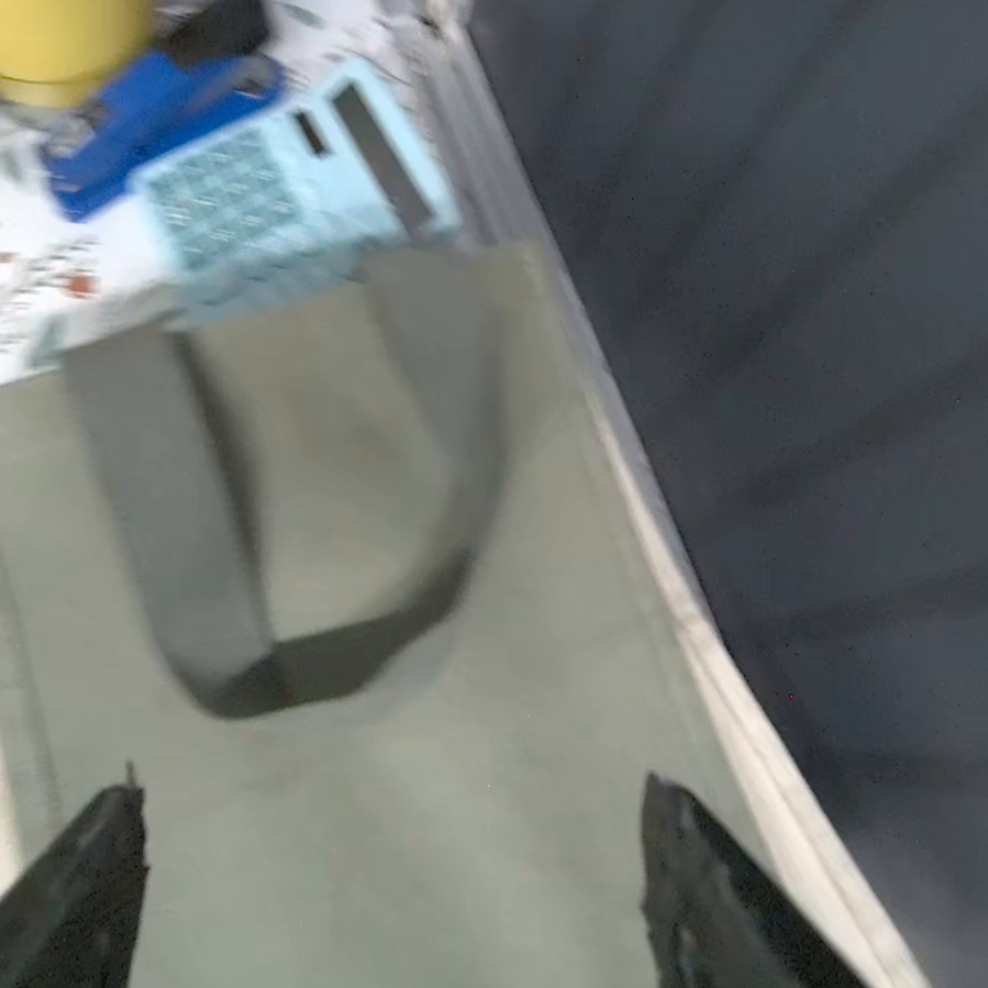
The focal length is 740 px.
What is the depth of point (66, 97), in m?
0.41
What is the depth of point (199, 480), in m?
0.26
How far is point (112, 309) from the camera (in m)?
0.39
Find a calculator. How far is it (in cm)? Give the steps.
Pixel: (321, 181)
Edges: (168, 251), (421, 138)
Apparent size = sqrt((421 - 168)**2 + (251 - 138)**2) = 277 px
True size ~ 14.8 cm
Depth = focal length * true size / apparent size = 740 * 14.8 / 277 = 39.5 cm
